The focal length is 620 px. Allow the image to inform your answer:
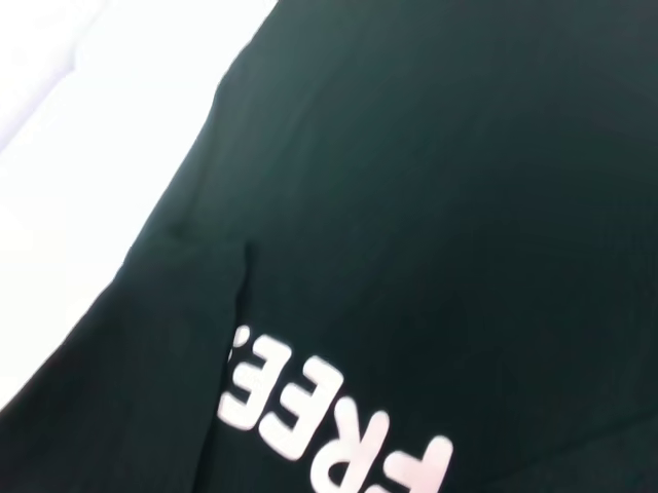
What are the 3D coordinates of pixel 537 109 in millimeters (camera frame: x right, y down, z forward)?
(128, -88, 397)

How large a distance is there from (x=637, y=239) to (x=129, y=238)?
0.376m

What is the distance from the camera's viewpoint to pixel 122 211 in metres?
0.536

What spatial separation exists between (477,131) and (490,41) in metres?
0.082

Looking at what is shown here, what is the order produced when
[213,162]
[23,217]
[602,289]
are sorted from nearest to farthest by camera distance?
[602,289], [213,162], [23,217]

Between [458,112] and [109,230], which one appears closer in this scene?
[458,112]

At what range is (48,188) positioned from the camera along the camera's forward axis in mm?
607

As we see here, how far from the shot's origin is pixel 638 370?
0.292 m

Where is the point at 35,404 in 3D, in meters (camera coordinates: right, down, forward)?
(-0.216, 0.112, 0.453)

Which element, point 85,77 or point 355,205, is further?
point 85,77

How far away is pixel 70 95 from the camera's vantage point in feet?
2.256

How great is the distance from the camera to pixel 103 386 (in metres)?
0.434

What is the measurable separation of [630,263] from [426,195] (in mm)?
129

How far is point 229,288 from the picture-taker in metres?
0.431

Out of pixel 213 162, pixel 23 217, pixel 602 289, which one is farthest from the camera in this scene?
pixel 23 217

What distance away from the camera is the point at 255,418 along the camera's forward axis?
371mm

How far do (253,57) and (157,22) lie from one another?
179 millimetres

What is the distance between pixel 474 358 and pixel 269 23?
39.7 centimetres

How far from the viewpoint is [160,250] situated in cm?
48.4

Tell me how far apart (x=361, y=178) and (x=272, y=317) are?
0.115 m

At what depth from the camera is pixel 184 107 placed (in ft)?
1.896

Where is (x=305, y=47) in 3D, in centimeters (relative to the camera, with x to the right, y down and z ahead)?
(-2.5, -17.5, 54.3)

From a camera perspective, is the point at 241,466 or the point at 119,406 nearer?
the point at 241,466
